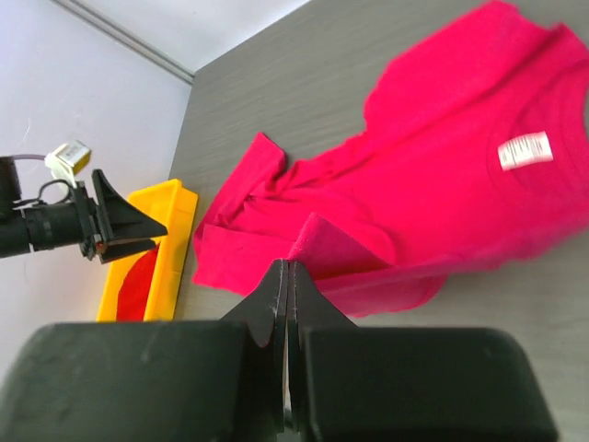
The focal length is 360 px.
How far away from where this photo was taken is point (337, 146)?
516 mm

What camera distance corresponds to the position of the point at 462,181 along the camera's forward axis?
385 millimetres

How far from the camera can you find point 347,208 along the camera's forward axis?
470 millimetres

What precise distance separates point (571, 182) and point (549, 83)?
0.11 m

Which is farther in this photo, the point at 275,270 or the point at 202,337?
the point at 275,270

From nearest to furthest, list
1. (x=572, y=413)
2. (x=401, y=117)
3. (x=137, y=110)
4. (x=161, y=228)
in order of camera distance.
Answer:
(x=572, y=413)
(x=401, y=117)
(x=161, y=228)
(x=137, y=110)

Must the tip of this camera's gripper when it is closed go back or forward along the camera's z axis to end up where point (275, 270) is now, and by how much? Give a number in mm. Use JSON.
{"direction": "back", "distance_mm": 27}

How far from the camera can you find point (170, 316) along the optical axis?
70.0cm

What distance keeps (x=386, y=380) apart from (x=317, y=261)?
0.12m

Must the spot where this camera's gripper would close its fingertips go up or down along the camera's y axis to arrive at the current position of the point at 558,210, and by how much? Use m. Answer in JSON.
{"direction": "up", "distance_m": 0.027}

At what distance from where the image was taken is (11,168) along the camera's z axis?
415 millimetres

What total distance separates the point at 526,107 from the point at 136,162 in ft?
2.77

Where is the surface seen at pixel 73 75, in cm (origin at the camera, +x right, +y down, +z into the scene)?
(-50.9, -33.0, 81.4)

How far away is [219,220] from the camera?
655 millimetres

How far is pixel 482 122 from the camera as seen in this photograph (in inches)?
15.21

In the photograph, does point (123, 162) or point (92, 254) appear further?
point (123, 162)

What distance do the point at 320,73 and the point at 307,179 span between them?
192 mm

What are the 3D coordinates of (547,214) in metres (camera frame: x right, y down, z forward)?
(0.228, -0.006, 0.324)

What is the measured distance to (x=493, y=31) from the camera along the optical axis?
400 millimetres

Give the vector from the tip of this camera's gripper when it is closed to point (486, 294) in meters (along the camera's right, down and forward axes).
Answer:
(0.185, 0.053, 0.194)

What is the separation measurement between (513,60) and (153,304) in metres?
0.66

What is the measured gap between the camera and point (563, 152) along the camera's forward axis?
12.90 inches

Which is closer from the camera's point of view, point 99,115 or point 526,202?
point 526,202

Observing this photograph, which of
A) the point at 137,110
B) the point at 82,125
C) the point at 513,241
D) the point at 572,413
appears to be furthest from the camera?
the point at 137,110

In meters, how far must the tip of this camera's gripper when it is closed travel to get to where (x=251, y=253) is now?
0.43

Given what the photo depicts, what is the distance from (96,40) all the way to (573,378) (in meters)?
1.06

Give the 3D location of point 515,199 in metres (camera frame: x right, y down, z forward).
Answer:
(0.212, -0.020, 0.345)
